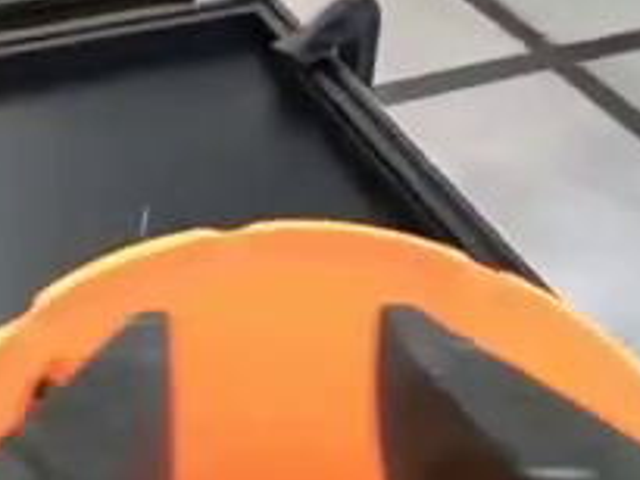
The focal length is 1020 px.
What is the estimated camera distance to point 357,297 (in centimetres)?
27.9

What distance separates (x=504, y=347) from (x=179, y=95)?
0.33 m

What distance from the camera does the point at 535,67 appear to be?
2210 mm

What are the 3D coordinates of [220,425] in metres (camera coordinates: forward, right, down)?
(0.289, -0.029, 0.052)

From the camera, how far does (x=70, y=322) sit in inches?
9.68

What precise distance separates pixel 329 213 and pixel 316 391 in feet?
0.70

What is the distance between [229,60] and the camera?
587 millimetres

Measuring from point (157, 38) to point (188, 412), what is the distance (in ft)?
1.13

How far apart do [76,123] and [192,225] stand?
0.10m

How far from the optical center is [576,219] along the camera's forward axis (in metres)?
1.84

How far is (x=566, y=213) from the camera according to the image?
1852 millimetres

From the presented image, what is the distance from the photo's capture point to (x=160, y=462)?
8.2 cm

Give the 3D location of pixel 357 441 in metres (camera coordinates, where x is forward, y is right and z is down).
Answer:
(0.298, 0.009, 0.057)

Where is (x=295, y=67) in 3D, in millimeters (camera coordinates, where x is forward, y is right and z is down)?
(566, -16, -97)

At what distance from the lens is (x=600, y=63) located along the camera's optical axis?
2250mm

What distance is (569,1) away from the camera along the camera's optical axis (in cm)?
244.3
